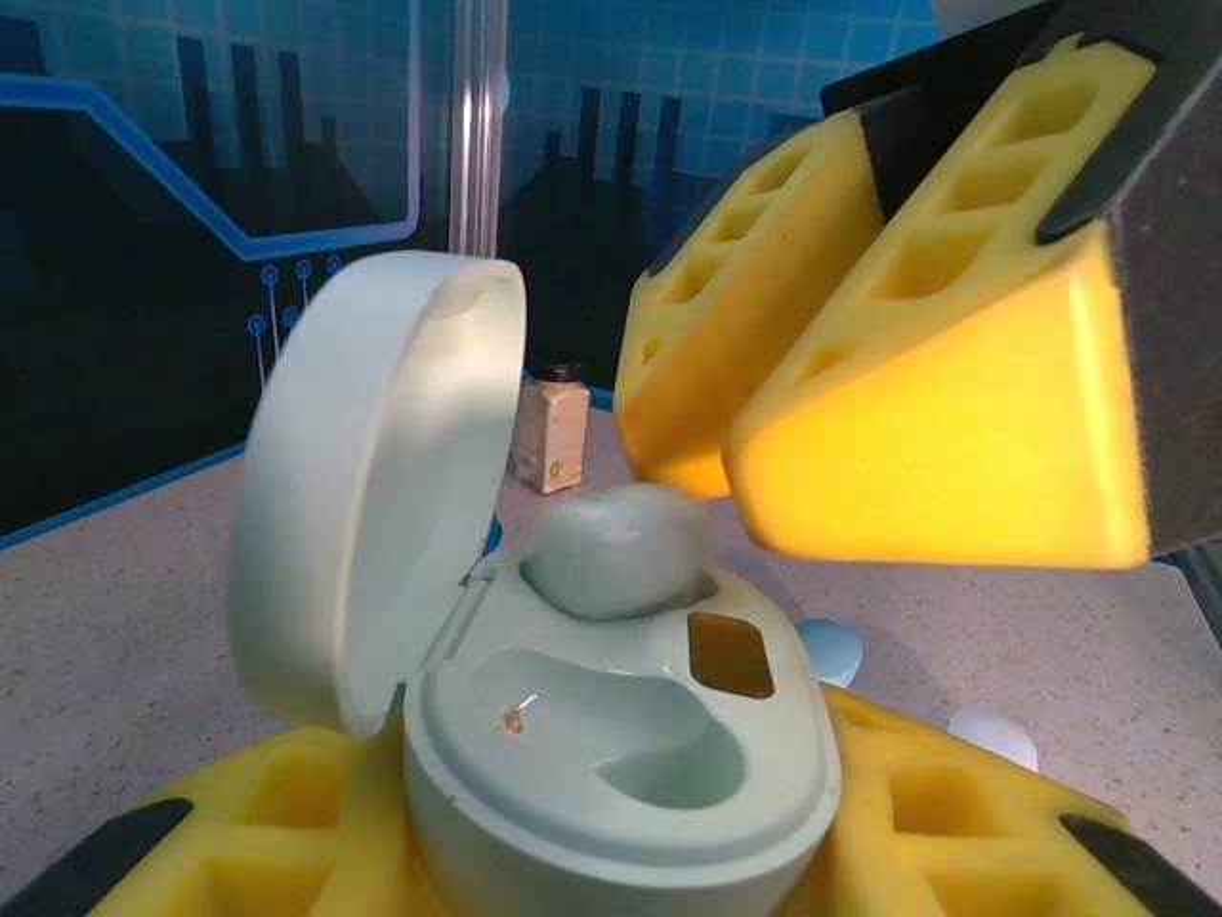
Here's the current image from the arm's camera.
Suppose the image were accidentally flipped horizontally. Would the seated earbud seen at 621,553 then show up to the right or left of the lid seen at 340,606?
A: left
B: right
A
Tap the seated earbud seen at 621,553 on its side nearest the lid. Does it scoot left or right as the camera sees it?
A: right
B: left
A
